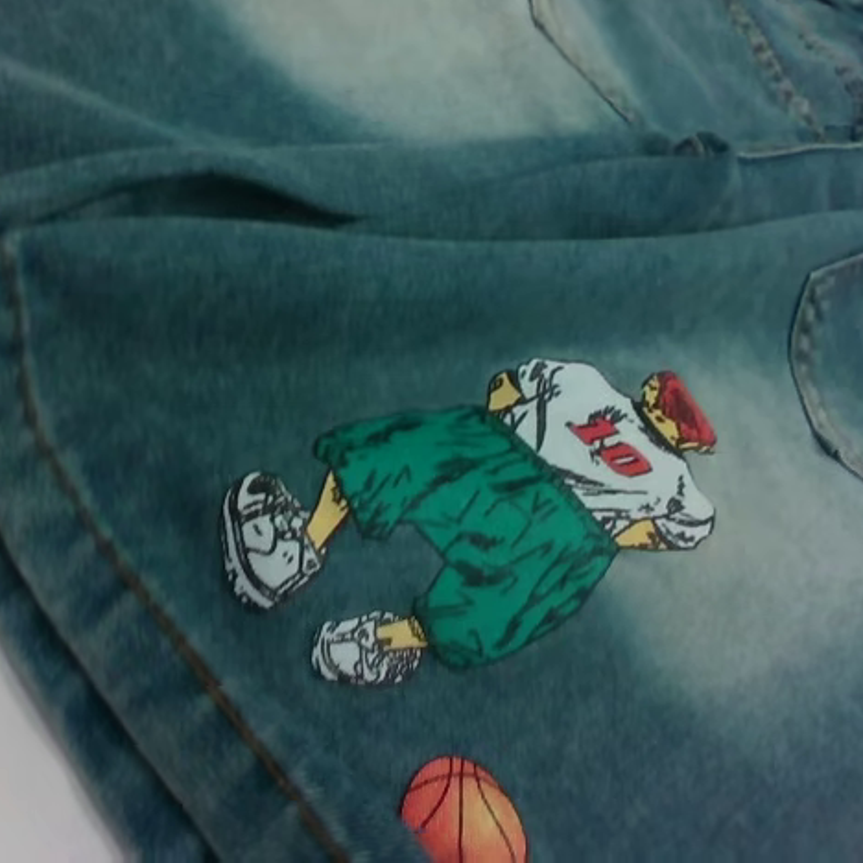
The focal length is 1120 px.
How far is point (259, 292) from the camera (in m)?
0.23
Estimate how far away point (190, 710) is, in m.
0.19
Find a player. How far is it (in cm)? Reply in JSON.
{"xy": [531, 485], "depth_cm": 25.8}
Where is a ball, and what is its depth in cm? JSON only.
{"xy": [458, 812], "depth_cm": 21.2}
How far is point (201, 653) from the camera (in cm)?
19.5
